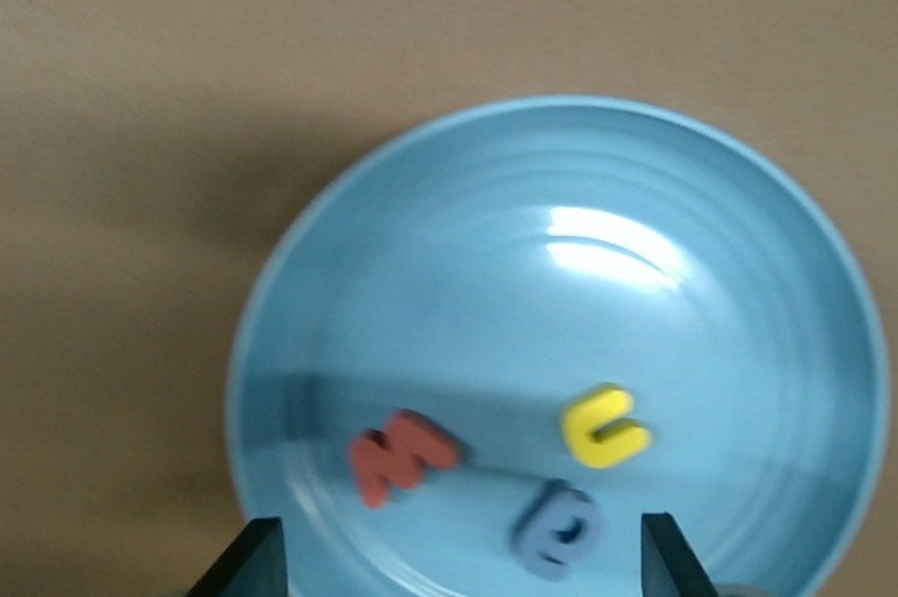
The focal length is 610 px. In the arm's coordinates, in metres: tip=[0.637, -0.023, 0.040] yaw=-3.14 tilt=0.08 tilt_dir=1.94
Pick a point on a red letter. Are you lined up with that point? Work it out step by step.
Red letter: at (387, 457)
Going straight down, the gripper lands at: (466, 458)
Offset right in the image ≈ -0.026 m
Offset up in the image ≈ 0.004 m
Image right, in the arm's axes = (cos(yaw), sin(yaw)) = (cos(-3.14), sin(-3.14)) = (-1.000, -0.002)
Image up, in the arm's axes = (-sin(yaw), cos(yaw)) = (0.002, -1.000)
Move = offset right × image right + offset up × image up = -0.026 × (-1.000, -0.002) + 0.004 × (0.002, -1.000) = (0.026, -0.004) m
Target = tip + move = (0.637, -0.023) + (0.026, -0.004) = (0.663, -0.027) m
Distance to move = √(0.026² + (-0.004)²) = 0.026 m
Lined up (within 0.02 m)? 0.026 ≥ 0.02, so no
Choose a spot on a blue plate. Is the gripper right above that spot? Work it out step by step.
Blue plate: at (526, 253)
Going straight down, the gripper lands at: (466, 458)
Offset right in the image ≈ 0.020 m
Offset up in the image ≈ 0.068 m
Image right, in the arm's axes = (cos(yaw), sin(yaw)) = (cos(-3.14), sin(-3.14)) = (-1.000, -0.002)
Image up, in the arm's axes = (-sin(yaw), cos(yaw)) = (0.002, -1.000)
Move = offset right × image right + offset up × image up = 0.020 × (-1.000, -0.002) + 0.068 × (0.002, -1.000) = (-0.020, -0.068) m
Target = tip + move = (0.637, -0.023) + (-0.020, -0.068) = (0.617, -0.091) m
Distance to move = √((-0.020)² + (-0.068)²) = 0.071 m
Lined up (within 0.02 m)? 0.071 ≥ 0.02, so no
